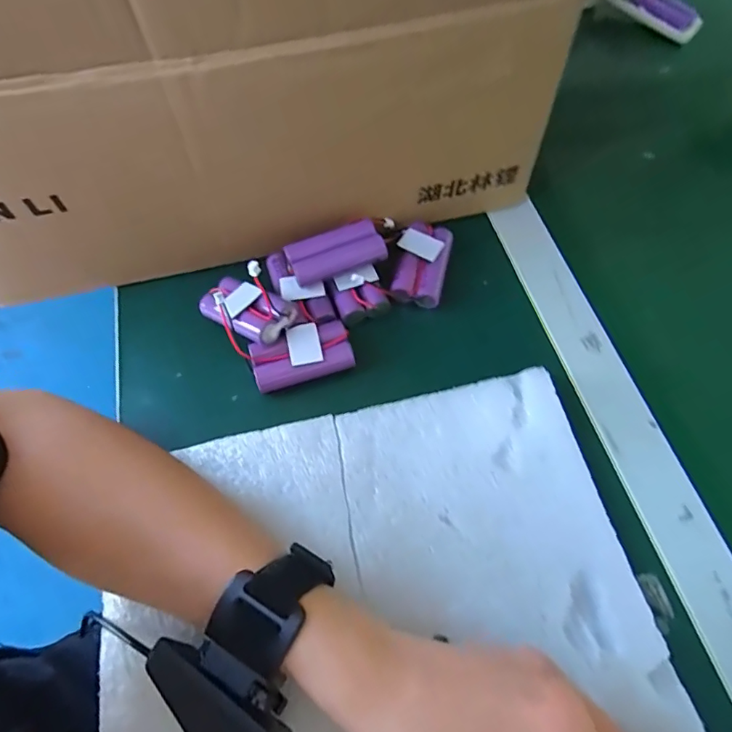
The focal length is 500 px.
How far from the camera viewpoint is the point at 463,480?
29.9 cm

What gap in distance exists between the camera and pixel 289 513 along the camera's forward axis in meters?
0.288

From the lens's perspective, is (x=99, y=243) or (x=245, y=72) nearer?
(x=245, y=72)

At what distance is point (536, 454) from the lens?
0.302 meters

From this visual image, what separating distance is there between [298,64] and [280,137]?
0.154 ft

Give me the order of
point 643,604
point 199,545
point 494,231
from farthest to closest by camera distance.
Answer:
point 494,231
point 643,604
point 199,545

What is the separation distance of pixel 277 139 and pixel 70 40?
109 mm

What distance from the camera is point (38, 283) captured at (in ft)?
1.126

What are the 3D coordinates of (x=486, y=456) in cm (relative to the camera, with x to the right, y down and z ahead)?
(7.3, 5.5, 30.5)

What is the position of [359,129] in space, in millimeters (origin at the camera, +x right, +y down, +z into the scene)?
(-4, -143, 305)

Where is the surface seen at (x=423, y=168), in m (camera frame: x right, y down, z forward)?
(0.040, -0.137, 0.349)

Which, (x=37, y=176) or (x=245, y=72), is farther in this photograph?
(x=37, y=176)

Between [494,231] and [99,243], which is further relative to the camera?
[494,231]

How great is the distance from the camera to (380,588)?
270 mm

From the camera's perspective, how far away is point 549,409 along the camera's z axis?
312 mm

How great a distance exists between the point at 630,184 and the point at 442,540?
55.33 inches

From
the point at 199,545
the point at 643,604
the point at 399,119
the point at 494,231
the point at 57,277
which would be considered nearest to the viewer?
the point at 199,545

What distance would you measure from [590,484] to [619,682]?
0.324 feet

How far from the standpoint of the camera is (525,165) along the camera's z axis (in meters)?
0.379

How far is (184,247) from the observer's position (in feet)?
1.167

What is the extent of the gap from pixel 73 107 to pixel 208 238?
11.7 centimetres

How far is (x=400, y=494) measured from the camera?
0.294 metres

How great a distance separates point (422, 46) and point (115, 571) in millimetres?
303
